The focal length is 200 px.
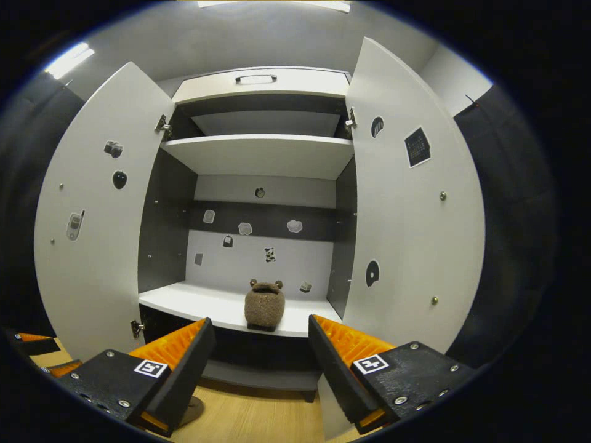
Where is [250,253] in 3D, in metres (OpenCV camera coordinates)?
(-0.141, 0.118, 0.608)

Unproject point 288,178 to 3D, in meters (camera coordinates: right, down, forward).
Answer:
(-0.020, -0.163, 0.644)

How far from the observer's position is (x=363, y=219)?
31.9 cm

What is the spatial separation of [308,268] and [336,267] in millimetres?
113

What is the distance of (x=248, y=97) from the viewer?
40.3cm

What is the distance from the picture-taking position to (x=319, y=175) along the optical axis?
61.7 cm

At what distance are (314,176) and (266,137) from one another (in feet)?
0.905

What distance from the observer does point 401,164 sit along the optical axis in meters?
0.197

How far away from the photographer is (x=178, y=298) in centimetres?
38.2

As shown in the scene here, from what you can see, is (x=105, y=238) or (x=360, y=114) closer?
(x=105, y=238)

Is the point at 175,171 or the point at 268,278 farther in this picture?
the point at 268,278

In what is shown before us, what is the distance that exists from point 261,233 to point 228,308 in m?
0.293

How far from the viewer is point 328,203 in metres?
0.643

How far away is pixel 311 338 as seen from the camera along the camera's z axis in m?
0.130

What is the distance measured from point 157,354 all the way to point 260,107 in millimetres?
597

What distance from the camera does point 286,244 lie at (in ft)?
2.033

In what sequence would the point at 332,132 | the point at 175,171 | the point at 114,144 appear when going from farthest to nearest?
the point at 332,132 → the point at 175,171 → the point at 114,144

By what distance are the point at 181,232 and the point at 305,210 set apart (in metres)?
0.408

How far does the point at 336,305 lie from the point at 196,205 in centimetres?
57.1

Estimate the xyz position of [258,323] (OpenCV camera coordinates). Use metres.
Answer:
(-0.055, 0.202, 0.292)

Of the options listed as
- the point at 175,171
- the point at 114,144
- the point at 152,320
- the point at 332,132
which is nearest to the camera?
the point at 114,144

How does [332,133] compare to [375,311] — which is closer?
[375,311]

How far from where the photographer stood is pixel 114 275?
23.7cm
